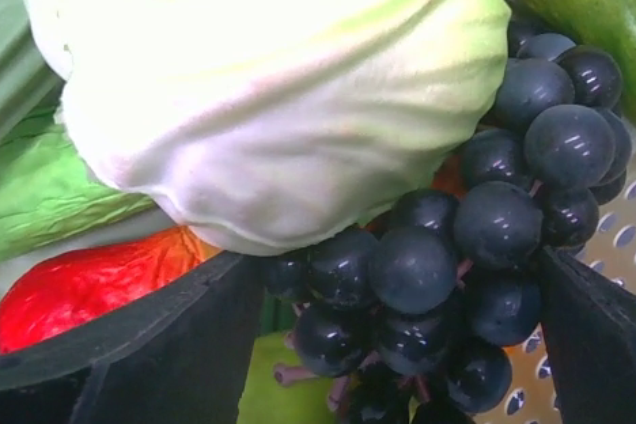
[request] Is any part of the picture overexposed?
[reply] Yes, the top of the pale vegetable
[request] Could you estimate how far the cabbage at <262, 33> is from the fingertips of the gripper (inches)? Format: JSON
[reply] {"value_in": 3.0}
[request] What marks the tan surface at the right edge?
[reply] Rows of small holes
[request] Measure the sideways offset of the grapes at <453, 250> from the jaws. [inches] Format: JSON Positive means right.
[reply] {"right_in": 0.5}
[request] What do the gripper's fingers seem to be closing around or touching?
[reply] The dark fingers are on either side of a bunch of dark grapes, apparently touching it.
